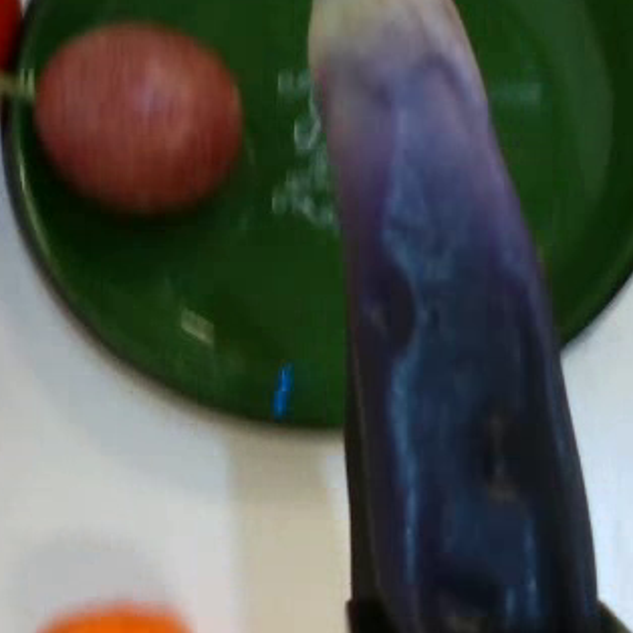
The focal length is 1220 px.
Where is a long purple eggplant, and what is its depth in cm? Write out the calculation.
Location: (474, 486)
Endpoints: (359, 431), (566, 396)
Apparent size = sqrt((566 - 359)^2 + (431 - 396)^2) = 210 px
True size: about 2.9 cm
Distance = focal length * true size / apparent size = 1220 * 2.9 / 210 = 16.8 cm
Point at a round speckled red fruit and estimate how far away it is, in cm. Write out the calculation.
Location: (138, 117)
Endpoints: (37, 119), (240, 119)
Apparent size = 240 - 37 = 203 px
True size: about 6.6 cm
Distance = focal length * true size / apparent size = 1220 * 6.6 / 203 = 39.7 cm
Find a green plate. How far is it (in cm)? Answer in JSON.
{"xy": [214, 299], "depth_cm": 43.1}
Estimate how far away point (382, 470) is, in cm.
16.6
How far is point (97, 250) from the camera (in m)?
0.428
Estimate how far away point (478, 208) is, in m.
0.170
